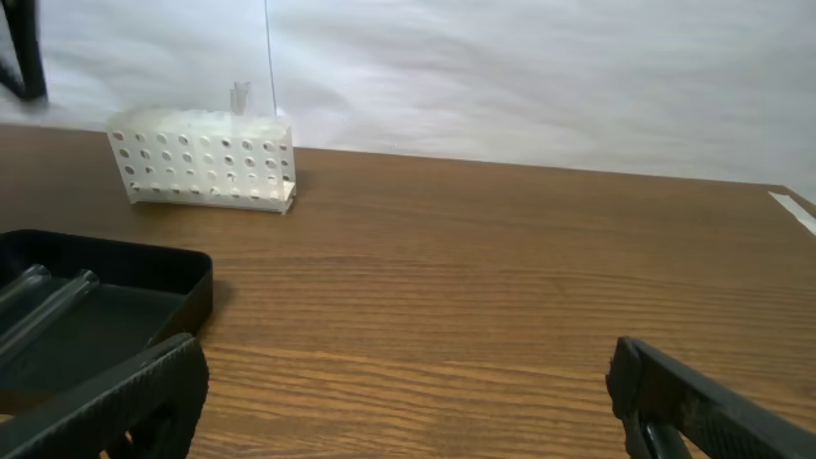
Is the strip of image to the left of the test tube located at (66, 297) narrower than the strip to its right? yes
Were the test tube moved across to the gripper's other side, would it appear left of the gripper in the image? no
